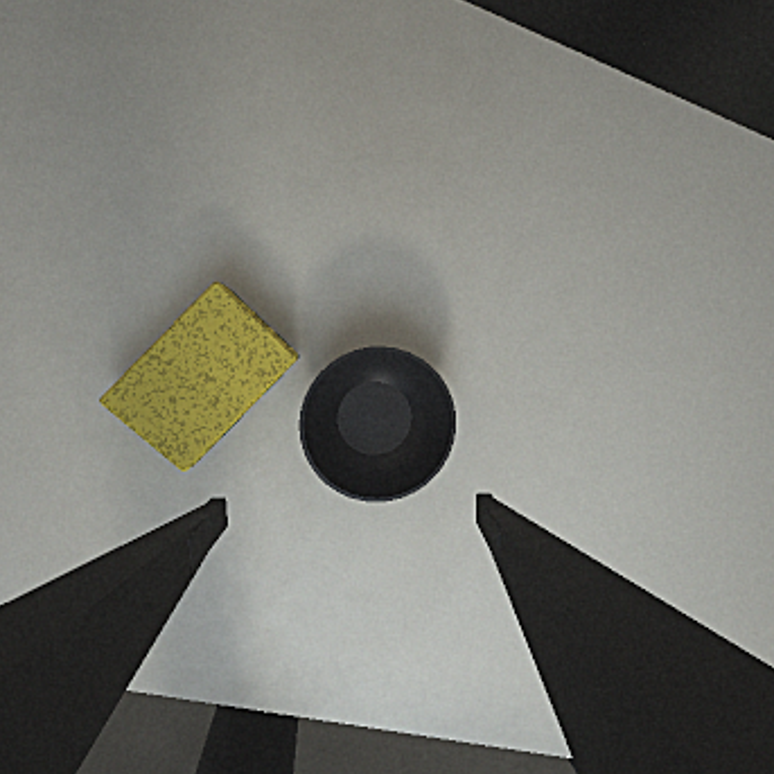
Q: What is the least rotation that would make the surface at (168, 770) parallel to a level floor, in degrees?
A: 90
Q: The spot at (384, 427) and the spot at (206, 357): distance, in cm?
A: 13.3
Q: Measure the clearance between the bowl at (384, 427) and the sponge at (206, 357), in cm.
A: 2.0
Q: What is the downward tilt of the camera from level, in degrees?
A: 81
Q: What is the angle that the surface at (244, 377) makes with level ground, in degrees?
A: 0
